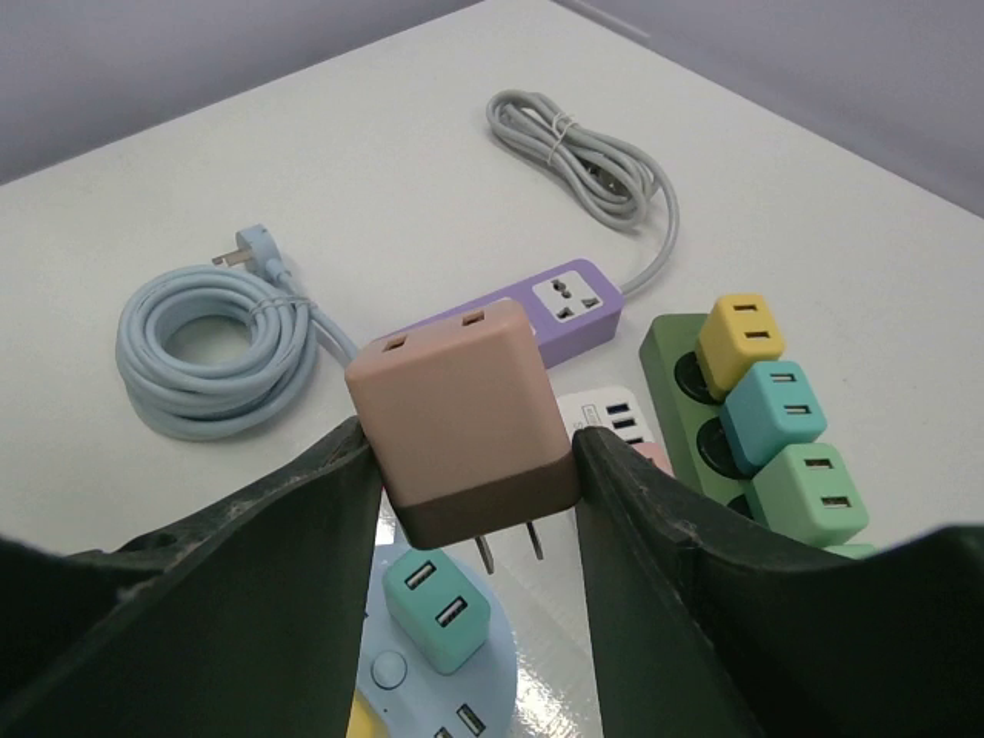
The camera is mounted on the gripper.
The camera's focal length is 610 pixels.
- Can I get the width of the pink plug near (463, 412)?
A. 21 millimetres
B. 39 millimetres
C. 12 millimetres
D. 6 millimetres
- B.
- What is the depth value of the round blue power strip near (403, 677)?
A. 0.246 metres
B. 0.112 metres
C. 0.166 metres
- A.
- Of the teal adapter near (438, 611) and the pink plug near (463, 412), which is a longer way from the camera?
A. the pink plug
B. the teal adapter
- B.
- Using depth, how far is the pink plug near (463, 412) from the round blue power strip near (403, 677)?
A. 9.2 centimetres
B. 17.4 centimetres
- B.
